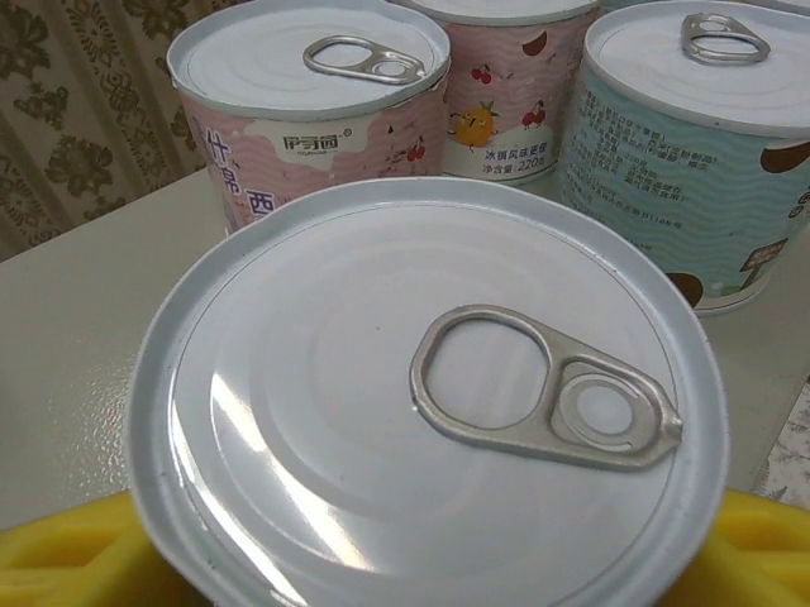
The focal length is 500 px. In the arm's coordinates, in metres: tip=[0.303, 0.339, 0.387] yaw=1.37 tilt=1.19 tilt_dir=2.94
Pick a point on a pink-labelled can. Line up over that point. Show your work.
Pink-labelled can: pixel (310, 95)
Going straight down, the gripper lands at: (414, 491)
Error right in the image ≈ -0.023 m
Error up in the image ≈ 0.080 m
Image right, in the arm's axes = (cos(yaw), sin(yaw)) = (cos(1.37), sin(1.37)) = (0.199, 0.980)
Image up, in the arm's axes = (-sin(yaw), cos(yaw)) = (-0.980, 0.199)
Move = error right * image right + error up * image up = -0.023 * (0.199, 0.980) + 0.080 * (-0.980, 0.199) = (-0.083, -0.007) m
Goal = tip + move = (0.303, 0.339) + (-0.083, -0.007) = (0.220, 0.332) m
Distance to move = sqrt((-0.083)^2 + (-0.007)^2) = 0.083 m
Already lined up (within 0.02 m)? 0.083 >= 0.02, so no
